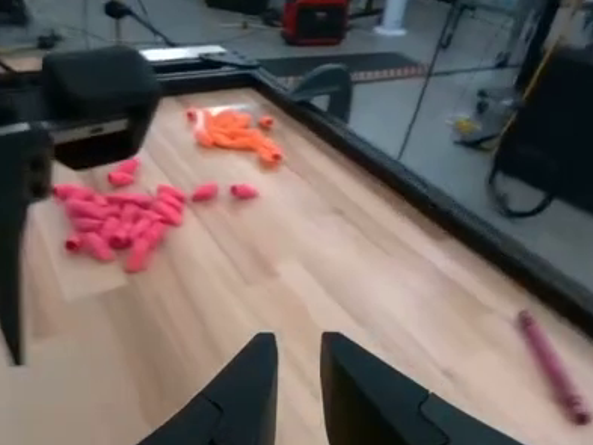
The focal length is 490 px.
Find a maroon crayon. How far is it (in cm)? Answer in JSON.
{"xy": [551, 365], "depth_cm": 28.7}
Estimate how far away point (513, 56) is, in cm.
348.4
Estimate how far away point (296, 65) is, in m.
3.278
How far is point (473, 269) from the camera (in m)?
0.363
